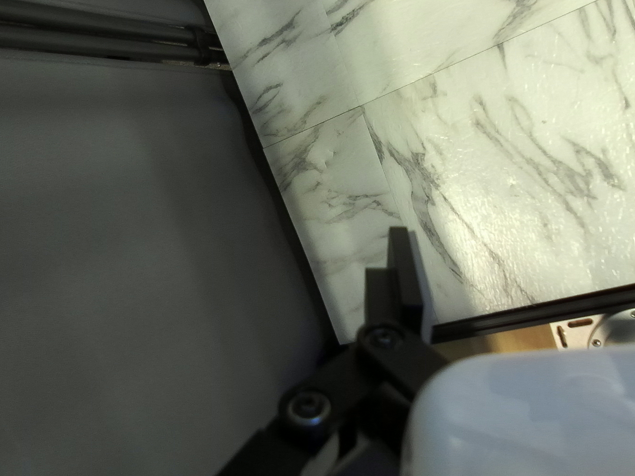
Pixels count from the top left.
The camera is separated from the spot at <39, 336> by 0.395 metres.
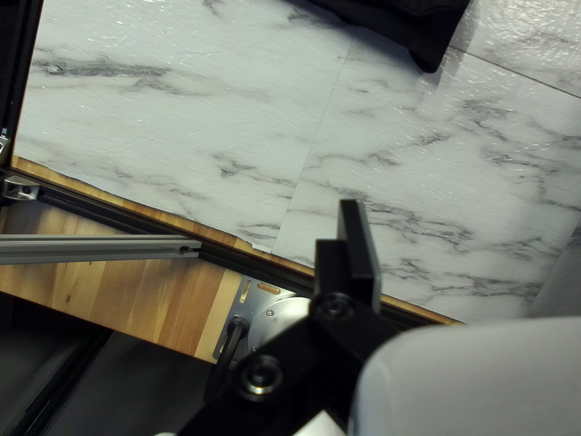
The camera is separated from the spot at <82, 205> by 0.550 metres.
